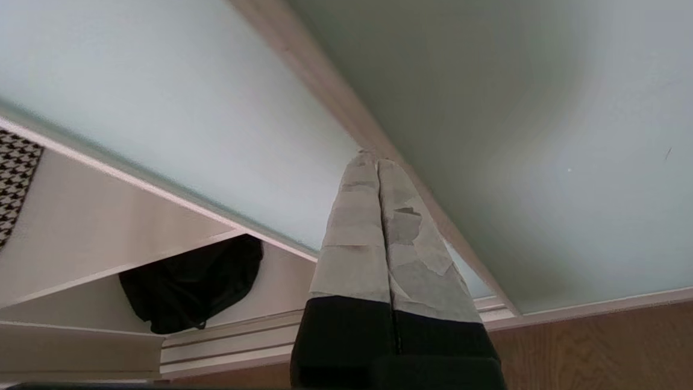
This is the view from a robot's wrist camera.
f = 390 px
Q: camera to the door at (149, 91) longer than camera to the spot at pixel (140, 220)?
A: No.
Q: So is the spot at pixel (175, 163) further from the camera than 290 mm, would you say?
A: No.
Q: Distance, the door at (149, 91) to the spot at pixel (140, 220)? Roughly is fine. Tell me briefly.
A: Roughly 447 mm in a straight line.
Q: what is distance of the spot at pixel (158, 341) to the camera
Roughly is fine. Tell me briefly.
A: I'd say 1051 mm.
